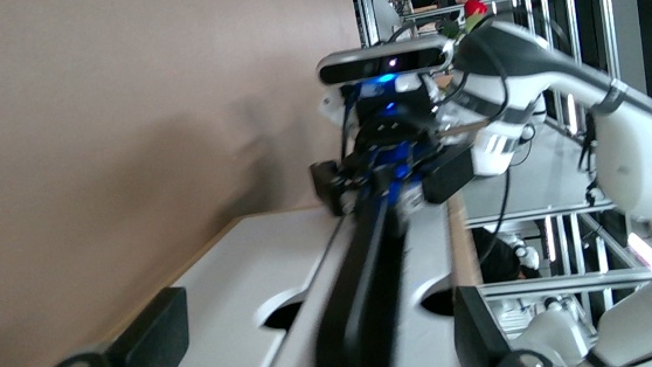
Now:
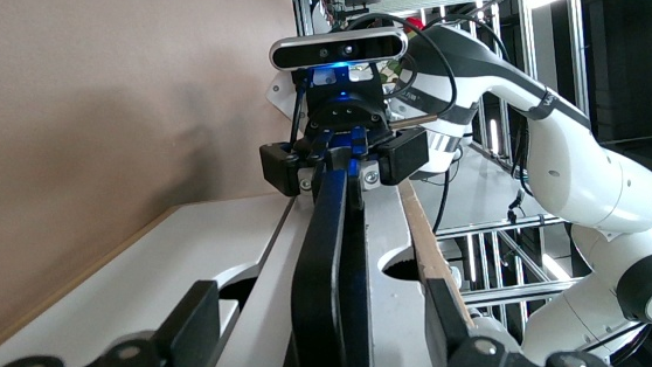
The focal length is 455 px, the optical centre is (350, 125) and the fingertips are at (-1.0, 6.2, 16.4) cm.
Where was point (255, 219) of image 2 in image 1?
[307, 237]
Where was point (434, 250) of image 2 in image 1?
[473, 274]
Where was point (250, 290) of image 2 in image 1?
[294, 317]
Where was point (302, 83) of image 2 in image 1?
[349, 97]
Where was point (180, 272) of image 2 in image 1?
[237, 294]
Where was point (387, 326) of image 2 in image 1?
out of view
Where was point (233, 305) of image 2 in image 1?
[278, 335]
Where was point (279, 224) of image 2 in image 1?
[329, 243]
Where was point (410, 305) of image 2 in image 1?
[440, 348]
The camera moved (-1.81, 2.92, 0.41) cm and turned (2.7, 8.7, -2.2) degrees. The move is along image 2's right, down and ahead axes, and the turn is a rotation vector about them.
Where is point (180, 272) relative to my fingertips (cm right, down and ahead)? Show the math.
In image 1: (237, 294)
Lens distortion: small
With the camera's turn undone = (237, 294) rotated by (-2.7, -8.7, 2.2) degrees = (150, 323)
Parallax in y = 323 − 272 = 51 px
Pixels from centre = 323 − 125 = 198 px
Depth = (focal length × move down − pixels from centre × move ahead) / parallax = (455 × 2.92 − 198 × 0.41) / 51 = (1328.6 − 81.18) / 51 = 1247.42 / 51 = 24.5 cm
Right of the camera ≈ -9.3 cm
Down from the camera ≈ 8.0 cm
From the fingertips = (right, down, depth) − fingertips = (-9.3, 8.0, 24.5) − (-1.0, 6.2, 16.4) = (-8.3, 1.8, 8.1) cm
Would closing now pinch that exact spot? no
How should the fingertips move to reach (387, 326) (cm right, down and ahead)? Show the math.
In image 1: out of view, so can't triangulate
Estimated depth ≈ 16.9 cm
Right of the camera = (x − centre x) × depth / focal length = (387 − 350) × 16.9 / 455 = 1.4 cm
Down from the camera = (y − centre y) × depth / focal length = (326 − 125) × 16.9 / 455 = 7.5 cm
From the fingertips = (right, down, depth) − fingertips = (1.4, 7.5, 16.9) − (-1.0, 6.2, 16.4) = (2.4, 1.3, 0.5) cm
Would closing now pinch that exact spot? maybe
